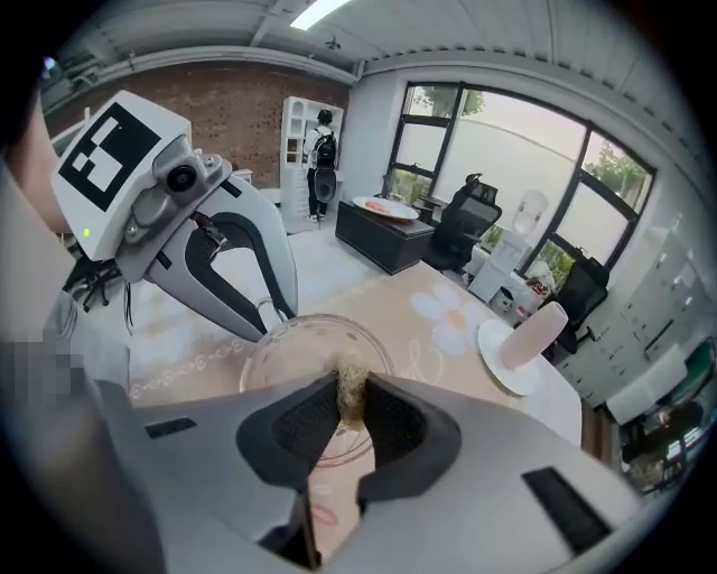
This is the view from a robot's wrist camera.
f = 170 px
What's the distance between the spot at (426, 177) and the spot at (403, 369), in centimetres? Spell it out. two hundred ninety-one centimetres
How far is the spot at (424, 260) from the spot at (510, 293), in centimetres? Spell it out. one hundred thirty-two centimetres
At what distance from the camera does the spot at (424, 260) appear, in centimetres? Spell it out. one hundred thirty centimetres
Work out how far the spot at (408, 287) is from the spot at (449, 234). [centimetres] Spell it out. one hundred fifty-two centimetres
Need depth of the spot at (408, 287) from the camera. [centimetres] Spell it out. thirty-three centimetres
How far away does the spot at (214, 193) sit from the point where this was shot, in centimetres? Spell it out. nine centimetres
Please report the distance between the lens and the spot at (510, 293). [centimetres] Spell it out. one hundred fifty-six centimetres
